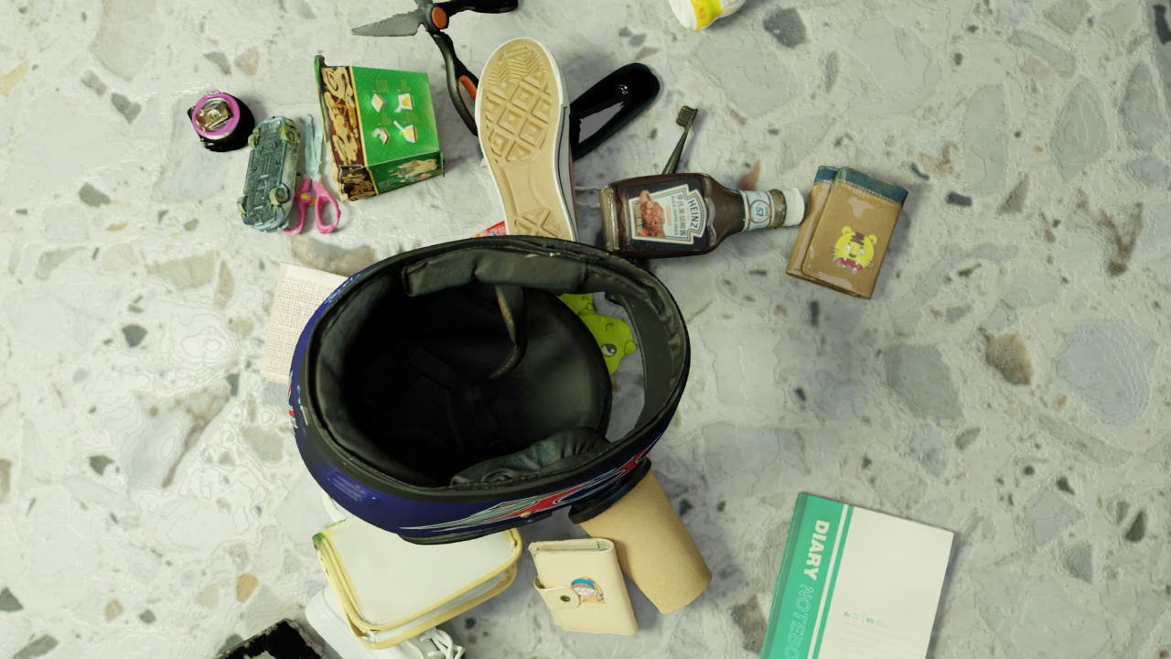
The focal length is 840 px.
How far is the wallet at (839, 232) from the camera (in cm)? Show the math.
Opposite edges: (865, 173), (827, 288)
Real size across the view: about 11.8 cm
Apparent size = sqrt((865 - 827)^2 + (288 - 173)^2) = 121 px
Distance = focal length * real size / apparent size = 840 * 11.8 / 121 = 81.9 cm
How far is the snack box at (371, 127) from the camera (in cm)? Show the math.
Opposite edges: (320, 55), (348, 200)
Real size across the view: about 14.4 cm
Apparent size = sqrt((348 - 320)^2 + (200 - 55)^2) = 148 px
Distance = focal length * real size / apparent size = 840 * 14.4 / 148 = 81.7 cm
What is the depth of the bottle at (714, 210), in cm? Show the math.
Opposite edges: (601, 221), (805, 207)
Real size across the view: about 19.6 cm
Apparent size = sqrt((805 - 601)^2 + (221 - 207)^2) = 204 px
Distance = focal length * real size / apparent size = 840 * 19.6 / 204 = 80.7 cm
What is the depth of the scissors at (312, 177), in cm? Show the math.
Opposite edges: (312, 116), (289, 235)
Real size across the view: about 12.4 cm
Apparent size = sqrt((312 - 289)^2 + (235 - 116)^2) = 121 px
Distance = focal length * real size / apparent size = 840 * 12.4 / 121 = 86.1 cm
